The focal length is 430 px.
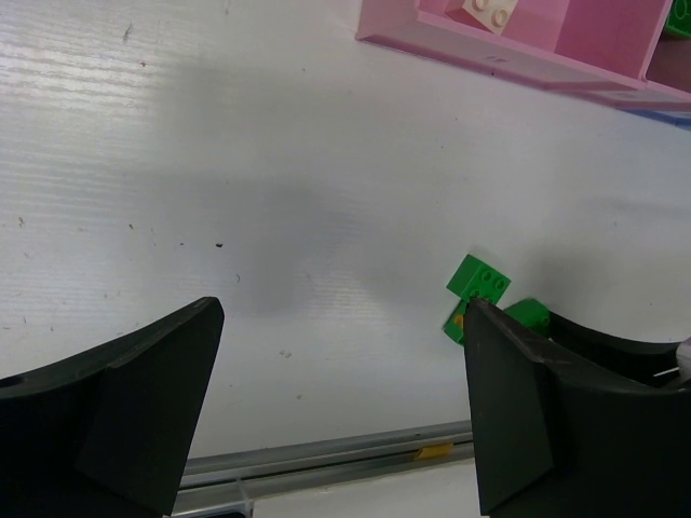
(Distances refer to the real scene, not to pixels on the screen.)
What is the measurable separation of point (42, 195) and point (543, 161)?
12.92 inches

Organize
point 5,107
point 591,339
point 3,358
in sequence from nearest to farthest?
point 5,107 < point 3,358 < point 591,339

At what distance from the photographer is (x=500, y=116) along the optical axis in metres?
0.295

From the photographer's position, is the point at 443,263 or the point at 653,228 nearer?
the point at 443,263

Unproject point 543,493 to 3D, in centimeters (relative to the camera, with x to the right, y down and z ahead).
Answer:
(3.8, 4.4, 8.0)

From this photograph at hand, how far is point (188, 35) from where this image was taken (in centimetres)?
21.6

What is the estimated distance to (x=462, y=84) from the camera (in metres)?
0.278

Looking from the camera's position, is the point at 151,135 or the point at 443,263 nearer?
the point at 151,135

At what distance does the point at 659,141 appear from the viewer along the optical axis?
1.173 ft

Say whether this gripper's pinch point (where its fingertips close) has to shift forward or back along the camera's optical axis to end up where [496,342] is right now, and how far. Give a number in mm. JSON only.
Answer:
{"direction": "back", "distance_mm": 44}

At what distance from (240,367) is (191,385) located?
0.175m

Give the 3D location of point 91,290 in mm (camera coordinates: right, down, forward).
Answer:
(-146, 16, 242)

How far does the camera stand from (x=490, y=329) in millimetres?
111

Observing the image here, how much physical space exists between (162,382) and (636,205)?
0.414 m

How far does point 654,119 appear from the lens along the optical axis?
346mm

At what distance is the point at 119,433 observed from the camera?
0.289ft

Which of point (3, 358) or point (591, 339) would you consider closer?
point (3, 358)

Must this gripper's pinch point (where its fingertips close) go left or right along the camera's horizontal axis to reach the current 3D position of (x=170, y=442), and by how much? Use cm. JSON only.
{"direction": "left", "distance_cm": 4.0}

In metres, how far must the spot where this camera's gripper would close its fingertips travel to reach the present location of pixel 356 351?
0.180

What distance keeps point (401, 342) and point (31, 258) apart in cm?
24.7

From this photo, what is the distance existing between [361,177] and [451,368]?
188 millimetres

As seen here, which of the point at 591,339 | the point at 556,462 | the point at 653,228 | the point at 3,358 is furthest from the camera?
the point at 653,228

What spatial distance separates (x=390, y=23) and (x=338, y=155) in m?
0.083

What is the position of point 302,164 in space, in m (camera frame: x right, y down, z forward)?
(-0.026, -0.060, 0.259)

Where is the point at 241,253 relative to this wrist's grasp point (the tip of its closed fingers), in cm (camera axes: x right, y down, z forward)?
(-5.9, -2.3, 11.5)

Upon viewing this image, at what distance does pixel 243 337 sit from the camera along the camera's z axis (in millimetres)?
285

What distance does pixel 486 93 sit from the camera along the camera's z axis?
286 mm
